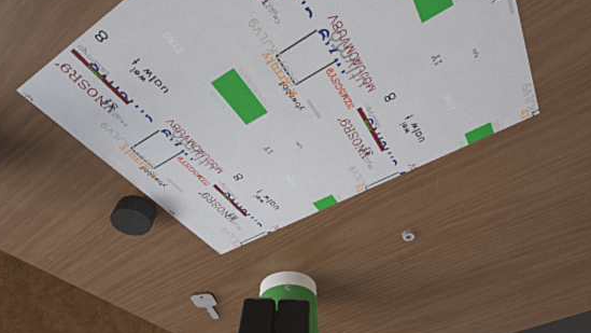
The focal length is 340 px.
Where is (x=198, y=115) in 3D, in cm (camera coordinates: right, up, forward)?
(-6.9, 3.6, 24.1)

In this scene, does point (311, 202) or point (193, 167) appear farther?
point (311, 202)

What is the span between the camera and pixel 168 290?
0.377m

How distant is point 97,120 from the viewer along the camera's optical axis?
0.795 feet

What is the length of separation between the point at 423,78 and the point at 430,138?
0.168 ft

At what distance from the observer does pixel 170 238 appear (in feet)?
1.061

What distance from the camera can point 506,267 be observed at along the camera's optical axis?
0.359 meters

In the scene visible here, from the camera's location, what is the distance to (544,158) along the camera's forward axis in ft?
0.879

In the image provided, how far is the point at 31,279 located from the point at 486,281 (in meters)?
0.775

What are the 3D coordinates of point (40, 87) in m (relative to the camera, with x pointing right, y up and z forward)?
(-0.170, 0.053, 0.227)

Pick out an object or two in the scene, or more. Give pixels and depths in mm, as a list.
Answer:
- cap (134, 216): 281 mm
- key (206, 302): 386 mm
- nut (408, 235): 323 mm

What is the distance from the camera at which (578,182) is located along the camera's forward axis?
0.932ft

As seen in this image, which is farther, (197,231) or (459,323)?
(459,323)

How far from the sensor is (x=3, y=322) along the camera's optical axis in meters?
0.593

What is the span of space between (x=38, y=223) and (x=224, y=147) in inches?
7.74

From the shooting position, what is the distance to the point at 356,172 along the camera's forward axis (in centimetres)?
27.5

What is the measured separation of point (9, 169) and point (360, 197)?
28.4 centimetres
